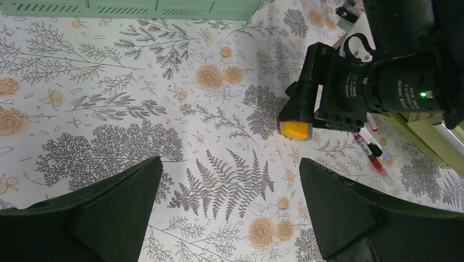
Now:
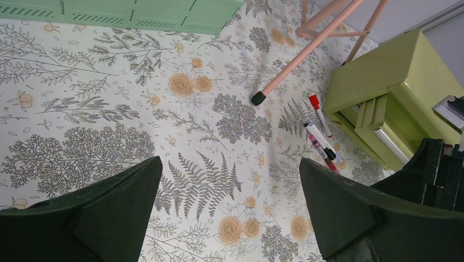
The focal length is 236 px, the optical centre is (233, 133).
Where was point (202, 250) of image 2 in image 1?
[231, 253]
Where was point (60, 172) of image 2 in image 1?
[89, 171]
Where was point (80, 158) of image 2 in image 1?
[108, 156]
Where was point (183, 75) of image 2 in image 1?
[212, 66]
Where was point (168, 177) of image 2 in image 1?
[196, 175]
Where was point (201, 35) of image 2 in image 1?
[231, 22]
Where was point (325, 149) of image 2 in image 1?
[369, 145]
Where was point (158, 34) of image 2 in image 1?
[185, 23]
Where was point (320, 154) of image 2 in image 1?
[363, 150]
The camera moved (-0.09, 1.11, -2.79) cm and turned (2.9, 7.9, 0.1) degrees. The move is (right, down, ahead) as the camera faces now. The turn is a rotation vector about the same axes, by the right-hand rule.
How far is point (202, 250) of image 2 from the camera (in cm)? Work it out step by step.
In image 1: (231, 253)
Lens distortion: small
With the camera's turn undone = (231, 253) rotated by (-2.9, -7.9, -0.1) degrees = (198, 270)
Disparity in y = 270 - 250 = 20 px
Pixels from centre = 270 - 133 = 137 px
Depth = (focal length * move down - pixels from centre * move ahead) / disparity = (236 * 1.11 - 137 * (-2.79)) / 20 = (261.96 - (-382.23)) / 20 = 644.19 / 20 = 32.2 cm
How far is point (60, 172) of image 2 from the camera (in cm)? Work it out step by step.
In image 1: (89, 171)
Lens distortion: small
With the camera's turn undone = (89, 171) rotated by (-2.9, -7.9, -0.1) degrees = (38, 188)
Disparity in x = 38 - 60 = -22 px
Pixels from centre = 38 - 233 = -195 px
Depth = (focal length * move right - pixels from centre * move ahead) / disparity = (236 * (-0.09) - (-195) * (-2.79)) / (-22) = (-21.24 - 544.05) / (-22) = -565.29 / (-22) = 25.7 cm
